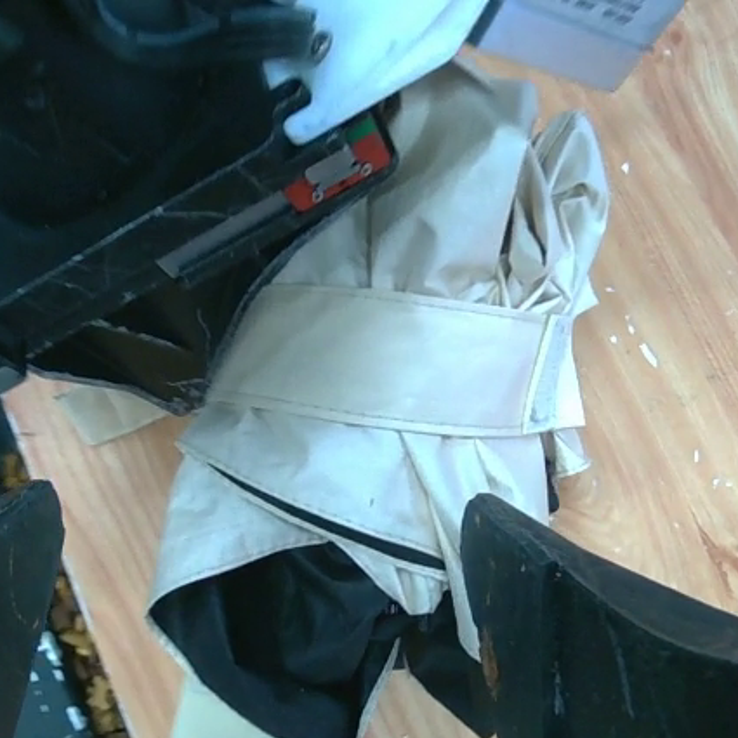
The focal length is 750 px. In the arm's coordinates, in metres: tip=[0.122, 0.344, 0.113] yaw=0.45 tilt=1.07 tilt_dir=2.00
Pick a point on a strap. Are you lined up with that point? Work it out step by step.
Strap: at (358, 356)
Going straight down, the gripper lands at: (257, 511)
Gap right in the image ≈ 0.022 m
Gap up in the image ≈ 0.035 m
Image right, in the arm's axes = (cos(yaw), sin(yaw)) = (cos(0.45), sin(0.45)) = (0.900, 0.435)
Image up, in the arm's axes = (-sin(yaw), cos(yaw)) = (-0.435, 0.900)
Move = gap right * image right + gap up * image up = 0.022 * (0.900, 0.435) + 0.035 * (-0.435, 0.900) = (0.005, 0.041) m
Target = tip + move = (0.122, 0.344) + (0.005, 0.041) = (0.127, 0.385) m
Length of the move = sqrt(0.005^2 + 0.041^2) = 0.041 m
Lined up (within 0.02 m)? 0.041 >= 0.02, so no
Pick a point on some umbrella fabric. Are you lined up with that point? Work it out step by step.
Umbrella fabric: at (395, 407)
Going straight down, the gripper lands at: (257, 511)
Gap right in the image ≈ 0.030 m
Gap up in the image ≈ 0.022 m
Image right, in the arm's axes = (cos(yaw), sin(yaw)) = (cos(0.45), sin(0.45)) = (0.900, 0.435)
Image up, in the arm's axes = (-sin(yaw), cos(yaw)) = (-0.435, 0.900)
Move = gap right * image right + gap up * image up = 0.030 * (0.900, 0.435) + 0.022 * (-0.435, 0.900) = (0.017, 0.033) m
Target = tip + move = (0.122, 0.344) + (0.017, 0.033) = (0.139, 0.377) m
Length of the move = sqrt(0.017^2 + 0.033^2) = 0.037 m
Lined up (within 0.02 m)? 0.037 >= 0.02, so no
